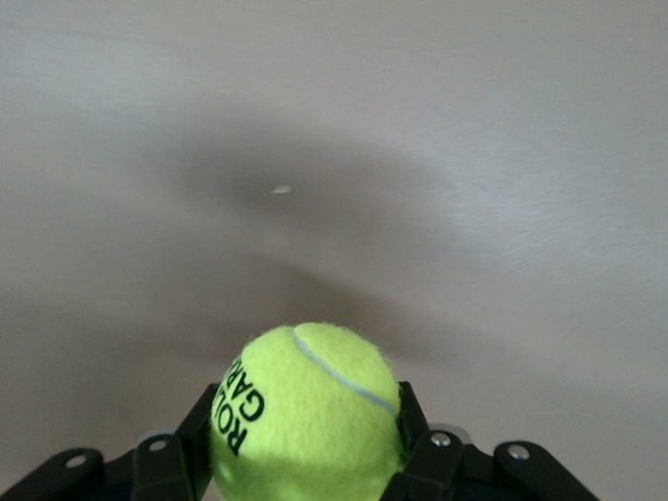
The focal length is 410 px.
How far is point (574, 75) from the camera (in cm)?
18.9
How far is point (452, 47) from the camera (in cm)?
19.3
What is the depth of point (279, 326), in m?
0.225
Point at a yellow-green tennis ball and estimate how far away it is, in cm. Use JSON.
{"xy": [305, 409], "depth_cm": 10.7}
